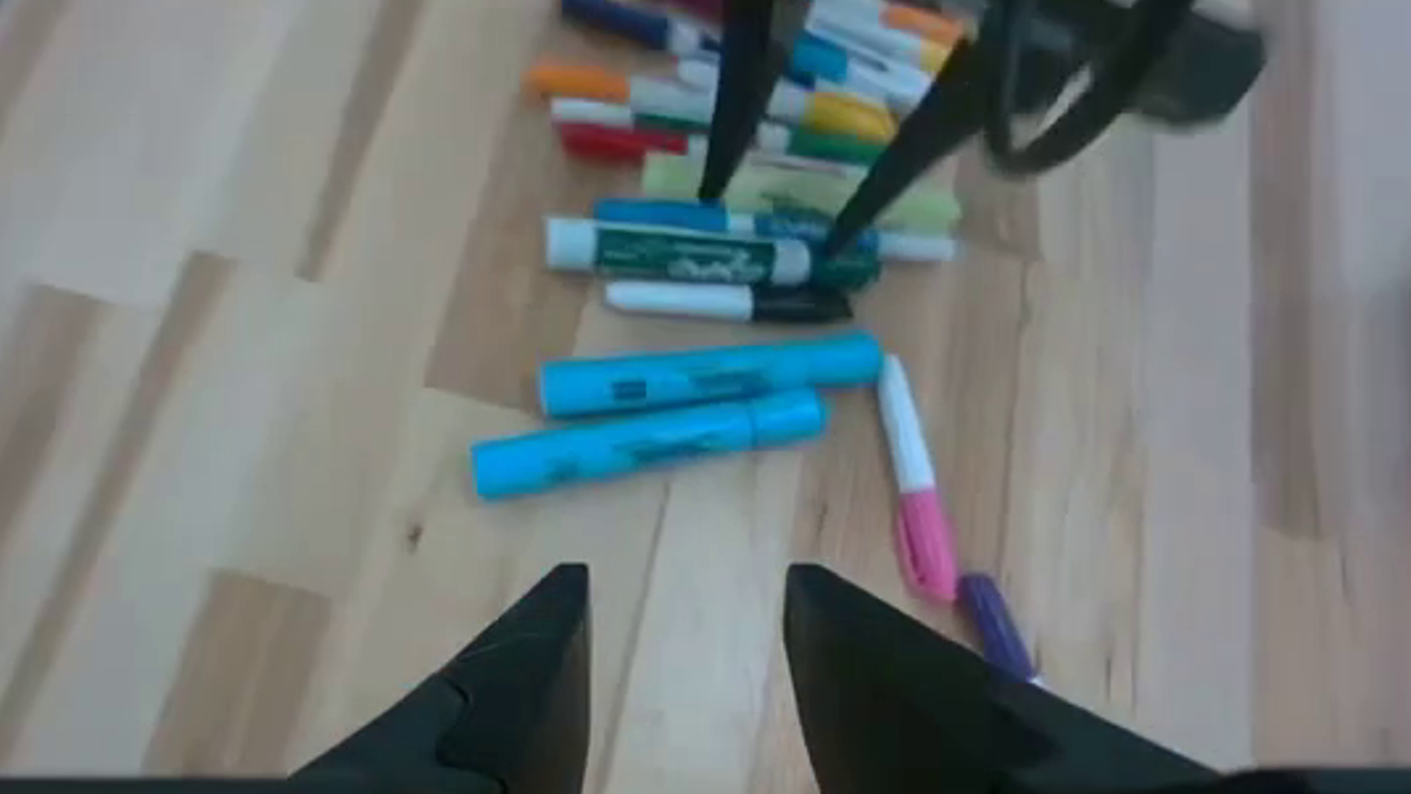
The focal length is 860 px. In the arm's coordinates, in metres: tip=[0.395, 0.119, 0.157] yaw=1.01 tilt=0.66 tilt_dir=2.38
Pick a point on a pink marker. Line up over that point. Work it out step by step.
Pink marker: at (924, 528)
Spot straight below the gripper: (558, 654)
Error right in the picture ≈ 0.123 m
Error up in the picture ≈ 0.042 m
Picture right, in the arm's axes = (cos(yaw), sin(yaw)) = (cos(1.01), sin(1.01)) = (0.532, 0.847)
Picture up, in the arm's axes = (-sin(yaw), cos(yaw)) = (-0.847, 0.532)
Move = error right · picture right + error up · picture up = 0.123 · (0.532, 0.847) + 0.042 · (-0.847, 0.532) = (0.030, 0.127) m
New position = tip + move = (0.395, 0.119) + (0.030, 0.127) = (0.425, 0.246) m
Length of the move = √(0.030² + 0.127²) = 0.130 m
Lined up before moving (within 0.02 m)? 0.130 ≥ 0.02, so no
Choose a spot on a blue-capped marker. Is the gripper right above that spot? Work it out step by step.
Blue-capped marker: at (594, 9)
Spot straight below the gripper: (558, 654)
Error right in the picture ≈ 0.009 m
Error up in the picture ≈ 0.244 m
Picture right, in the arm's axes = (cos(yaw), sin(yaw)) = (cos(1.01), sin(1.01)) = (0.532, 0.847)
Picture up, in the arm's axes = (-sin(yaw), cos(yaw)) = (-0.847, 0.532)
Move = error right · picture right + error up · picture up = 0.009 · (0.532, 0.847) + 0.244 · (-0.847, 0.532) = (-0.202, 0.137) m
New position = tip + move = (0.395, 0.119) + (-0.202, 0.137) = (0.193, 0.256) m
Length of the move = √((-0.202)² + 0.137²) = 0.244 m
Lined up (within 0.02 m)? 0.244 ≥ 0.02, so no
